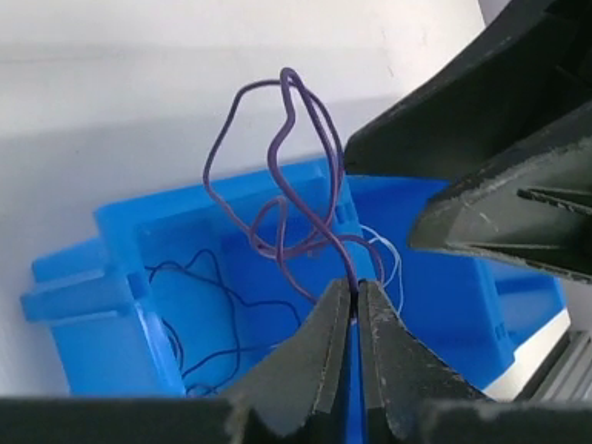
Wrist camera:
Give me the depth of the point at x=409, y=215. 50.7 centimeters
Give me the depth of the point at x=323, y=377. 8.6 centimeters
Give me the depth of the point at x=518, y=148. 16.7 centimeters
